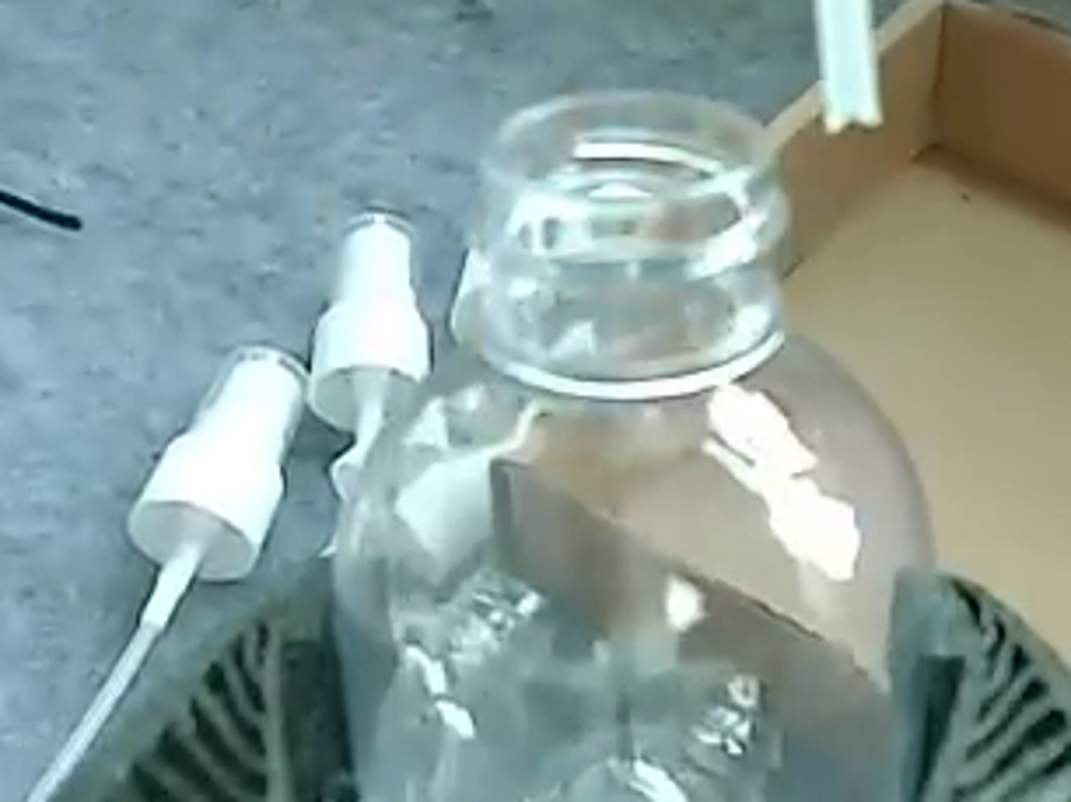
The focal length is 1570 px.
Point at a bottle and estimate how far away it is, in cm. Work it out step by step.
Position in the image: (708, 453)
Endpoints: (337, 619), (894, 619)
Apparent size = 894 − 337 = 557 px
Physical size ≈ 4.0 cm
Distance from the camera = focal length × physical size ÷ apparent size = 1570 × 4.0 ÷ 557 = 11.3 cm
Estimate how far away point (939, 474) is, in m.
0.301
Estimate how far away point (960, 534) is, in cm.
29.1
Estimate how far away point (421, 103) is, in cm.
37.5
